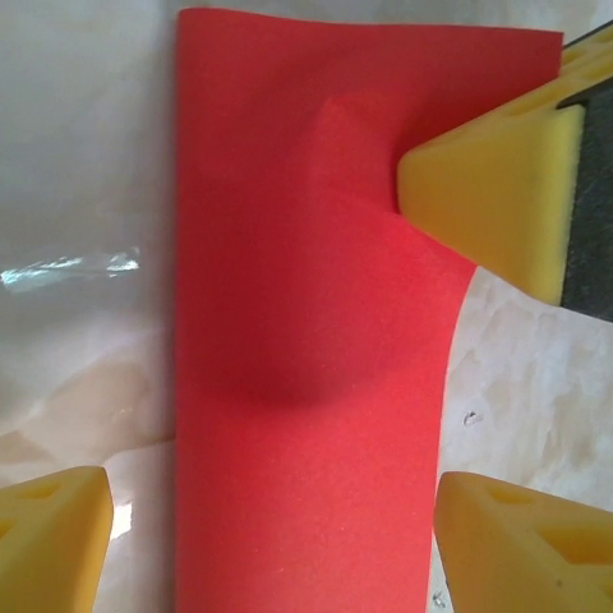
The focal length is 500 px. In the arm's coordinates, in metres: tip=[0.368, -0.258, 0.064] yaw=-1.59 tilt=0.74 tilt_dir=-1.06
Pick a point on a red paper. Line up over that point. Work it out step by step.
Red paper: pixel (319, 305)
Spot straight below the gripper: (167, 429)
Offset right in the image ≈ 0.025 m
Offset up in the image ≈ 0.032 m
Image right, in the arm's axes = (cos(yaw), sin(yaw)) = (cos(-1.59), sin(-1.59)) = (-0.019, -1.000)
Image up, in the arm's axes = (-sin(yaw), cos(yaw)) = (1.000, -0.019)
Move = offset right × image right + offset up × image up = 0.025 × (-0.019, -1.000) + 0.032 × (1.000, -0.019) = (0.032, -0.026) m
New position = tip + move = (0.368, -0.258) + (0.032, -0.026) = (0.400, -0.284) m
Distance to move = √(0.032² + (-0.026)²) = 0.041 m
Lined up already (within 0.02 m)? 0.041 ≥ 0.02, so no
